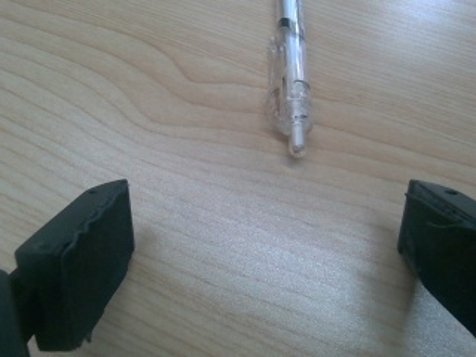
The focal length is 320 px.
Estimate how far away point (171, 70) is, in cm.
13.7
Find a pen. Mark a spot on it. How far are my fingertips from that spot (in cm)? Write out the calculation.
Where the fingertips would meet: at (263, 197), depth ≈ 11.2 cm
Pen: at (289, 88), depth ≈ 12.7 cm
Forward = object depth - fingertip depth = 12.7 - 11.2 = 1.5 cm
Right of the fingertips ≈ 1.2 cm
Down from the fingertips ≈ -4.2 cm
Straight-line distance = sqrt(forward^2 + right^2 + down^2) = sqrt(1.5^2 + 1.2^2 + (-4.2)^2) = 4.6 cm
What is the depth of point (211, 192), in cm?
11.1
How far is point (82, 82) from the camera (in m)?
0.134
